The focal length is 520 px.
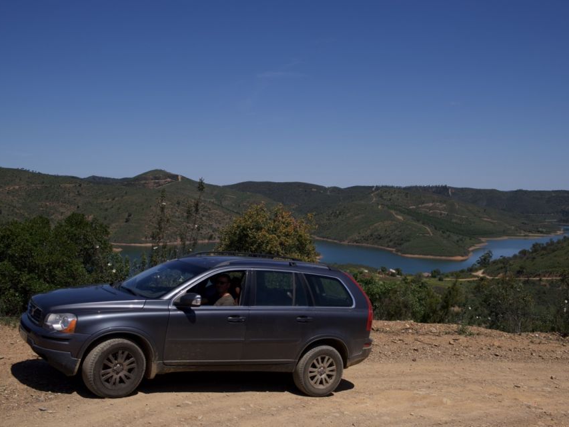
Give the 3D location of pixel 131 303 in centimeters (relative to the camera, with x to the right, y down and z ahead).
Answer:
(-171, 100, 583)

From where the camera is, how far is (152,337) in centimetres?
579

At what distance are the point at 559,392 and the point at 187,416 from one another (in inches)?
221

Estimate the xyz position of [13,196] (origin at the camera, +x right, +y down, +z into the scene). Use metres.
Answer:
(-38.68, -2.42, 74.55)

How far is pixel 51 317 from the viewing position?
5593mm

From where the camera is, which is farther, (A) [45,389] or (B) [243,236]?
(B) [243,236]

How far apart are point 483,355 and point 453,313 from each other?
6310mm

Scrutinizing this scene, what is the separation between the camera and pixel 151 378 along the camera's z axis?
603cm

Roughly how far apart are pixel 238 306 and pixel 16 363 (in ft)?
9.58

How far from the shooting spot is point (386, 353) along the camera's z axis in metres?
9.18

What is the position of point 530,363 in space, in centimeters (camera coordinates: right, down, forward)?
(449, 273, 953)

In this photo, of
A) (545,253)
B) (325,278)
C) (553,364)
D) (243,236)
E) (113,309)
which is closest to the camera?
(113,309)

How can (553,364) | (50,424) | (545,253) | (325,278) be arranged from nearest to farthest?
(50,424) → (325,278) → (553,364) → (545,253)

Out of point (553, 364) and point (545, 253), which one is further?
point (545, 253)

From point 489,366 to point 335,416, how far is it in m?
4.31

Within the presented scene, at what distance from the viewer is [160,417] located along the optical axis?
526 centimetres

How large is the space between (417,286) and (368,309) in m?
23.2

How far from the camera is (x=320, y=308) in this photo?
22.0ft

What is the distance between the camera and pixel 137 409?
5407 mm

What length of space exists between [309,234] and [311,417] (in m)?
23.4

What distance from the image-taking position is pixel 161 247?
17.2m

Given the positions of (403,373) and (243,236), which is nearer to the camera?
(403,373)

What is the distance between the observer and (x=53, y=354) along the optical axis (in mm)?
5460
